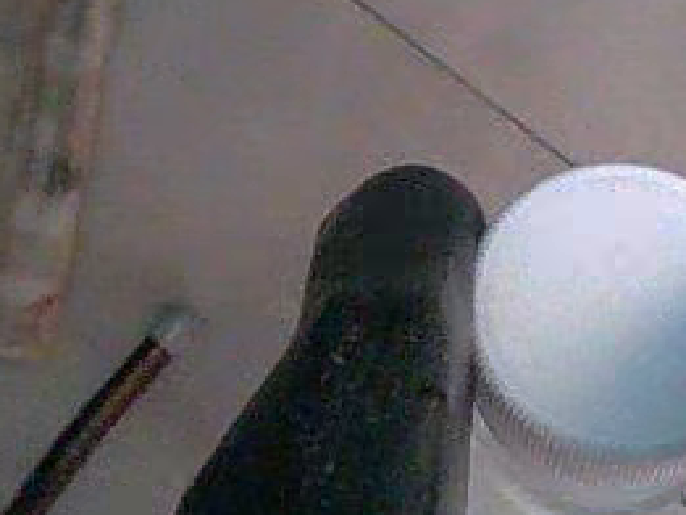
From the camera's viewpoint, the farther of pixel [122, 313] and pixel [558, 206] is pixel [122, 313].
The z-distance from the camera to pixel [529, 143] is 25.3 inches.
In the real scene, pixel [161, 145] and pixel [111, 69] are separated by 2.2 inches, point to point.
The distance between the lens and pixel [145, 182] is 28.7 inches.
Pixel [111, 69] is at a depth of 28.1 inches.
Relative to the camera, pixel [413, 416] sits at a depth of 2.7 inches.
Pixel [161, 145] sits 28.3 inches from the camera.
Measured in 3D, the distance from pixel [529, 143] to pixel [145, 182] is 10.0 inches.
